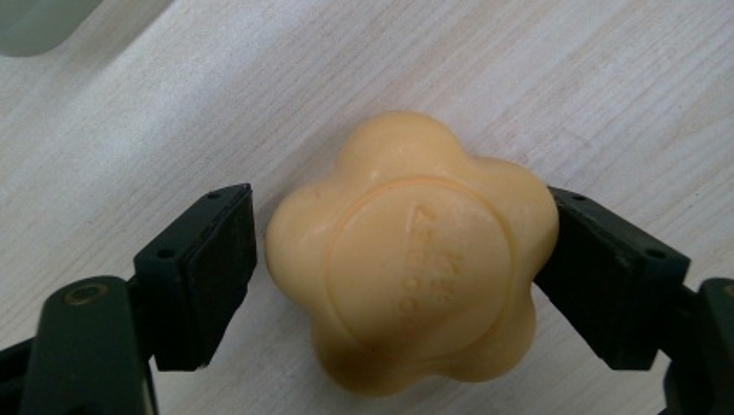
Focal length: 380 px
Input: Please compute the straight-line distance between the soap dish located at column 35, row 21 and point column 412, row 268. (in cm)
Output: 11.0
Input: Report the point-to-point distance between point column 383, row 263 and point column 528, row 57. (in cm)
Output: 7.8
Input: From where this photo was taken, how far away is point column 14, row 222, in cm?
Output: 10.8
Input: As seen in the photo, which lies farther from the camera: point column 412, row 268 or point column 305, row 45?
Output: point column 305, row 45
